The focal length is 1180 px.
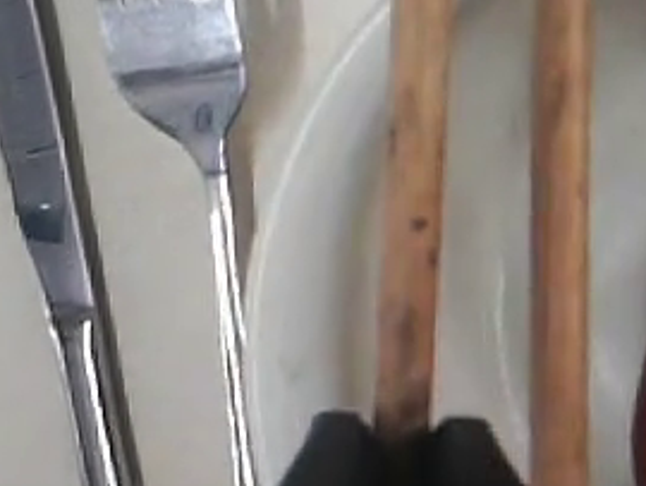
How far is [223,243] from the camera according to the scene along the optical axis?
22.5 cm

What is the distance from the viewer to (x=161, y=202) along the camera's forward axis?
0.23 m

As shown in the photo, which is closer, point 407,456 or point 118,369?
point 407,456

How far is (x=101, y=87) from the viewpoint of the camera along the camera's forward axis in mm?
235

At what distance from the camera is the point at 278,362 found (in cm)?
16.3

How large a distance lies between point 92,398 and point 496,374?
0.290 ft

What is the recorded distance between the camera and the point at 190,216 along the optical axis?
22.9cm

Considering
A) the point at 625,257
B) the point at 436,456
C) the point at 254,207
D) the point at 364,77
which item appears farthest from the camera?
the point at 254,207

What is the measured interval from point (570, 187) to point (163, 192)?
0.12 metres

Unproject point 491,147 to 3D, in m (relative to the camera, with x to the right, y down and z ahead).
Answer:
(0.026, -0.015, 0.182)

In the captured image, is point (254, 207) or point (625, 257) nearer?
point (625, 257)

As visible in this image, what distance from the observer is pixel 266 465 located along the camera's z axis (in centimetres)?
16.4

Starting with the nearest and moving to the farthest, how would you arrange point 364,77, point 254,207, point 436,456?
point 436,456, point 364,77, point 254,207

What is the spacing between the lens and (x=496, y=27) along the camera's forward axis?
0.521 ft

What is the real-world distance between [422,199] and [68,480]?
0.511ft

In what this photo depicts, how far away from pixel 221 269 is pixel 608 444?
8.0cm

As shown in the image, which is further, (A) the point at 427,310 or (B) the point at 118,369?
(B) the point at 118,369

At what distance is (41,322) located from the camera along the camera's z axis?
24.6 cm

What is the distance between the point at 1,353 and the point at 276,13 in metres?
0.09

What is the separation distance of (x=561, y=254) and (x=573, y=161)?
0.41 inches

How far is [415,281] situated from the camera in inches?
4.49

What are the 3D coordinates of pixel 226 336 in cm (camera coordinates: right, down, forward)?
(-1.9, 1.8, 22.7)

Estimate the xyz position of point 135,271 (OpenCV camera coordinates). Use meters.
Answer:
(-0.037, 0.006, 0.235)
